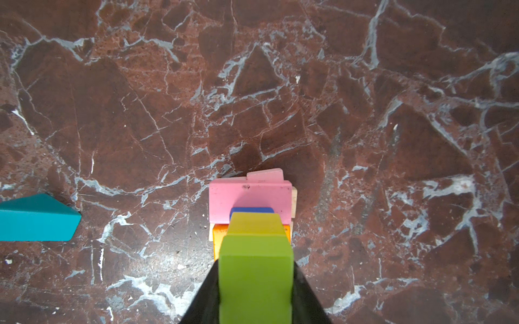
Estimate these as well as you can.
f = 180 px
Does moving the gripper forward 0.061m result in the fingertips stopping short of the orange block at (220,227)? Nope
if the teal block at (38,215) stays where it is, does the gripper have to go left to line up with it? Yep
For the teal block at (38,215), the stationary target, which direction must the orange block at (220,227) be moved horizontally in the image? left
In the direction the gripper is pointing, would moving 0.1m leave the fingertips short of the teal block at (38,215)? Nope
